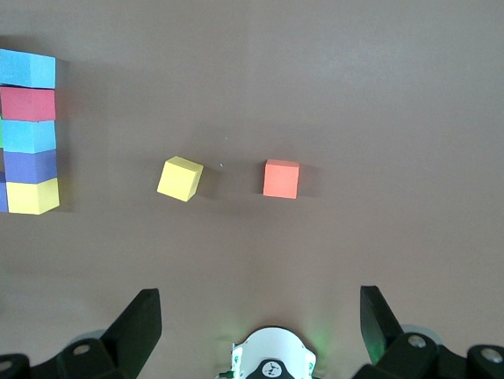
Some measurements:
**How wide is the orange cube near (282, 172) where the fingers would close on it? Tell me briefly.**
A grasp on the orange cube near (282, 172) requires a jaw opening of about 0.058 m.

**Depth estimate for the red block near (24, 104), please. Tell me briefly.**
From the viewpoint of this photo, the red block near (24, 104) is 0.615 m away.

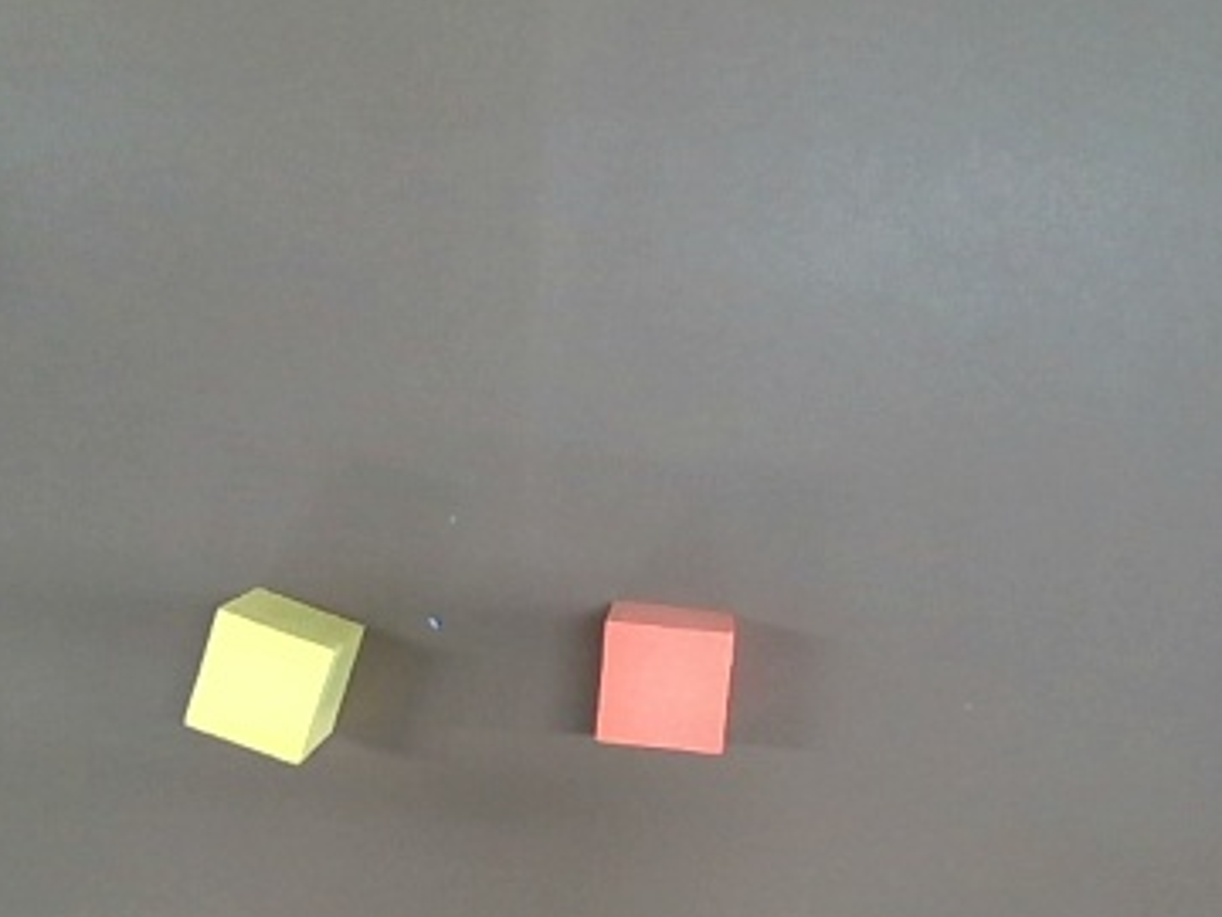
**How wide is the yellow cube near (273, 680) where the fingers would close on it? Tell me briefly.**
A grasp on the yellow cube near (273, 680) requires a jaw opening of about 0.068 m.

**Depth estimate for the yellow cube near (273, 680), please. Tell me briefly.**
From the viewpoint of this photo, the yellow cube near (273, 680) is 0.632 m away.

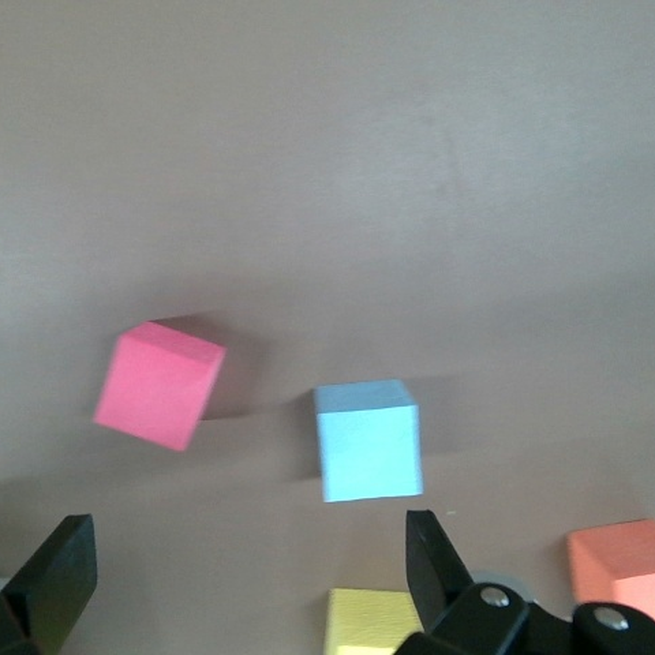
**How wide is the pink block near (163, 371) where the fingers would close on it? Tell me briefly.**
A grasp on the pink block near (163, 371) requires a jaw opening of about 0.063 m.

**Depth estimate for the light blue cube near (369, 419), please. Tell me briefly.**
From the viewpoint of this photo, the light blue cube near (369, 419) is 0.327 m away.

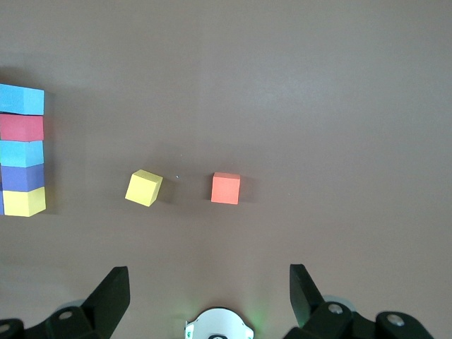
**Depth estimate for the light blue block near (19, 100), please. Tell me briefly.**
From the viewpoint of this photo, the light blue block near (19, 100) is 0.600 m away.

